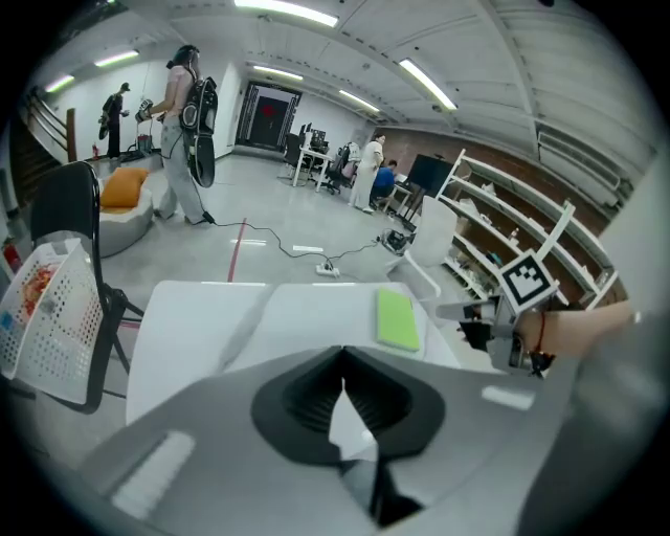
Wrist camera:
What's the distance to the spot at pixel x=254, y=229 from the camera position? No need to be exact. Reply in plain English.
It's about 1.4 m away.
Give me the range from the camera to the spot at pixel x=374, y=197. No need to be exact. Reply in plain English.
That's 3.6 m.
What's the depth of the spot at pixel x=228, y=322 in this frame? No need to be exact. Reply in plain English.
It's roughly 0.3 m from the lens.
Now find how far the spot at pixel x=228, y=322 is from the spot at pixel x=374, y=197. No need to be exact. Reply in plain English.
I get 3.9 m.
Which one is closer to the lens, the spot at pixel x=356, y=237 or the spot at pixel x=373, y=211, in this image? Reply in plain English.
The spot at pixel x=356, y=237, by the look of it.
